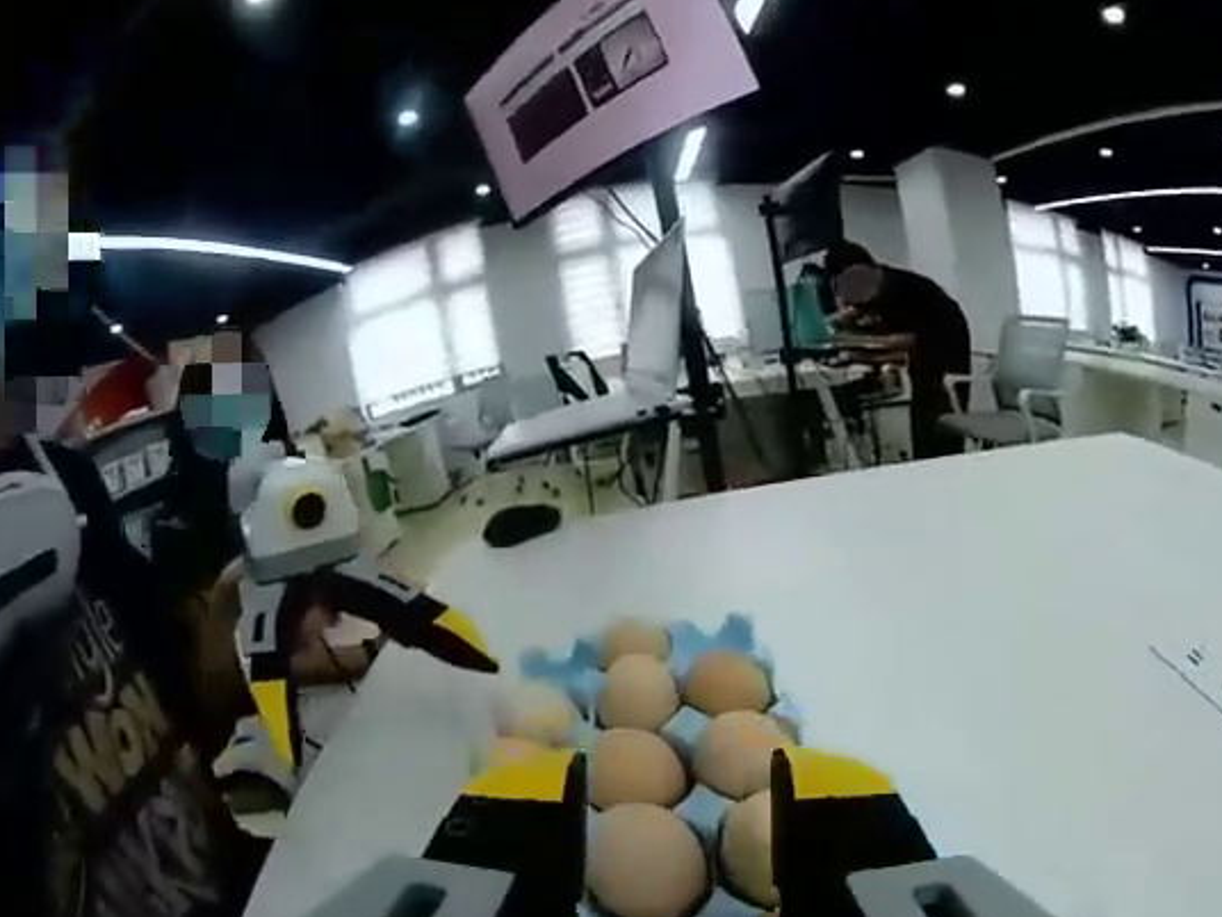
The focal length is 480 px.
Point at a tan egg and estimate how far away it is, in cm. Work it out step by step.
Pixel: (723, 680)
Edge pixels: (684, 686), (766, 678)
Size in the image = √((766 − 684)² + (686 − 678)²) = 82 px
True size ≈ 3.8 cm
Distance = focal length × true size / size in the image = 480 × 3.8 / 82 = 22.2 cm
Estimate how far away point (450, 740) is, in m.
0.258
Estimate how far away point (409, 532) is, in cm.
327.0
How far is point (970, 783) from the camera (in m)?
0.175
